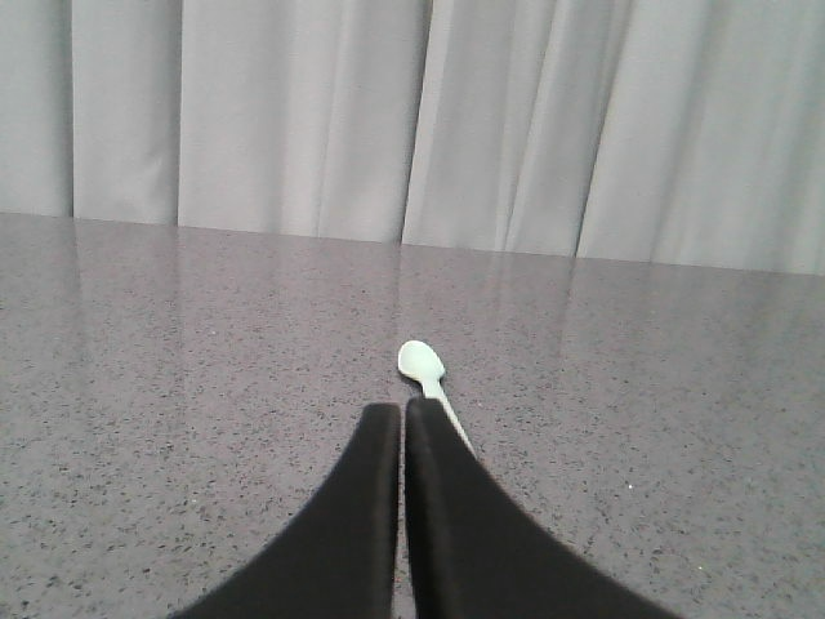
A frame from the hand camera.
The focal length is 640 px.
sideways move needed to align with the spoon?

Right by 2.0 cm

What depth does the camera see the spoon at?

Approx. 44.1 cm

